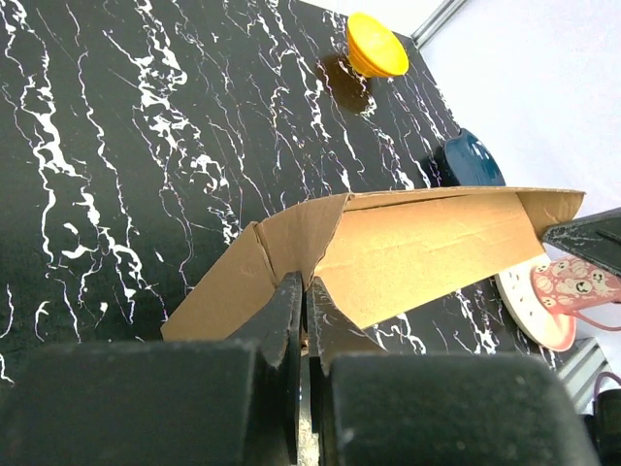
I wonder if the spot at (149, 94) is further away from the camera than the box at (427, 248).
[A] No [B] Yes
[B] Yes
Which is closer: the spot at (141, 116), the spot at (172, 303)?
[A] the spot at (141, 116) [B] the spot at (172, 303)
[B] the spot at (172, 303)
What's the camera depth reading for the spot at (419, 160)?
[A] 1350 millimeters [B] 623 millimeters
[B] 623 millimeters
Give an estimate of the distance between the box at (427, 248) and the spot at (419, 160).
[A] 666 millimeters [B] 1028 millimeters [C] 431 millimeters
[C] 431 millimeters
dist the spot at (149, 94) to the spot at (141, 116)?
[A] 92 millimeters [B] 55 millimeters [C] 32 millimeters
[C] 32 millimeters
